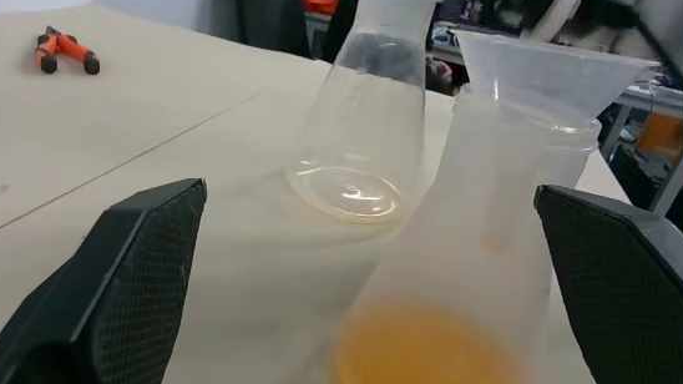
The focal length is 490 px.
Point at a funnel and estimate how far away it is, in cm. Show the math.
Pixel: (585, 81)
Opposite edges: (465, 63), (625, 89)
Size in pixels = √((625 - 465)² + (89 - 63)²) = 162 px
True size ≈ 4.6 cm
Depth = focal length × true size / size in pixels = 490 × 4.6 / 162 = 13.9 cm
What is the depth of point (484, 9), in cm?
23.9
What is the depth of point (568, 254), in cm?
8.8
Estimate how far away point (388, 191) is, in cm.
33.9
